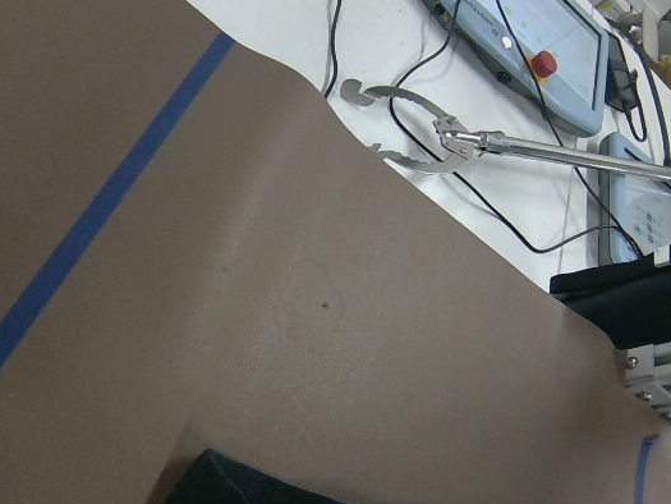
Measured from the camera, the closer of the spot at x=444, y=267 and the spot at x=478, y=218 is the spot at x=444, y=267.
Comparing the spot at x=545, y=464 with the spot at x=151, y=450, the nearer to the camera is the spot at x=151, y=450.
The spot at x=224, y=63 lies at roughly 0.34 m from the camera.
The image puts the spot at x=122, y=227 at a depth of 0.27 m.
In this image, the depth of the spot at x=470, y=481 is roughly 0.33 m.
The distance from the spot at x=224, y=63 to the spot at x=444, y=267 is 0.18 m.
